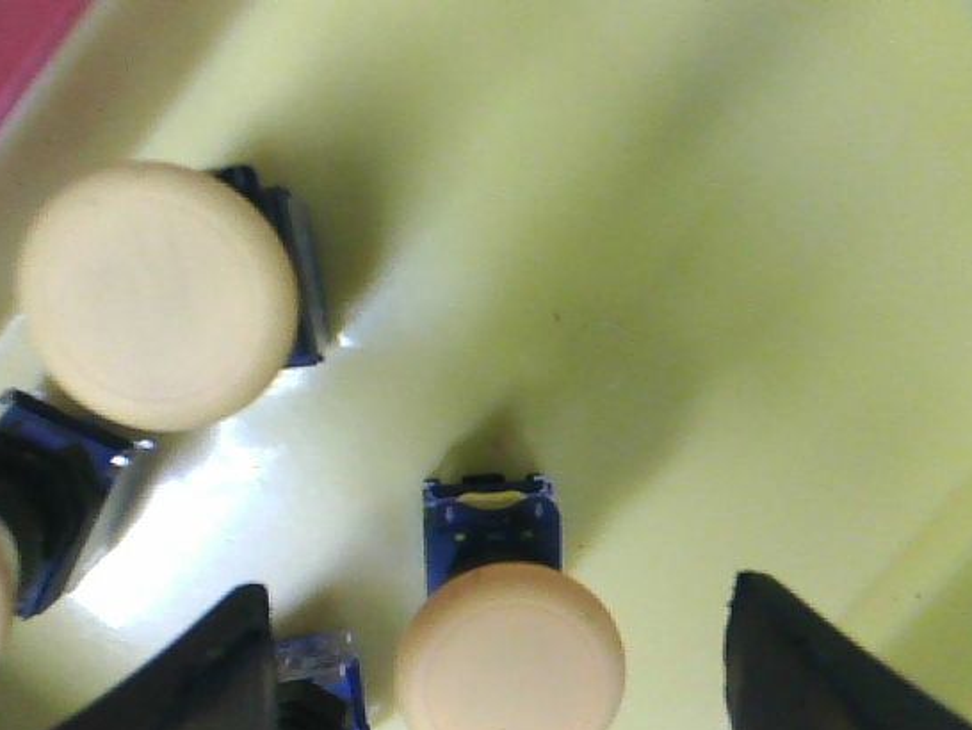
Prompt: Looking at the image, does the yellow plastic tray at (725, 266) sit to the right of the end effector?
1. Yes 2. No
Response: 1

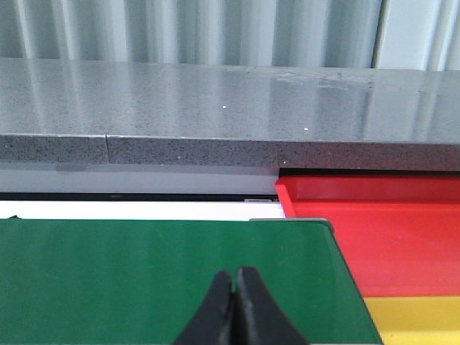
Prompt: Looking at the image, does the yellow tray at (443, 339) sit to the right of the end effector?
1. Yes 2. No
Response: 1

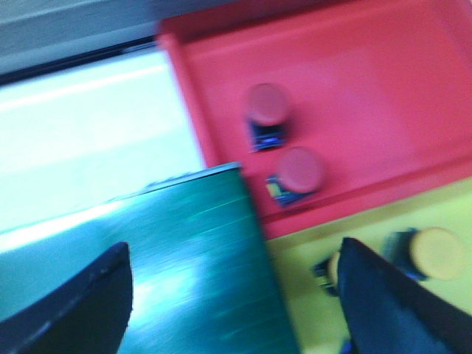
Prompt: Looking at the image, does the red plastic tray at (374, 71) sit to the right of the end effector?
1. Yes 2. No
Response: 1

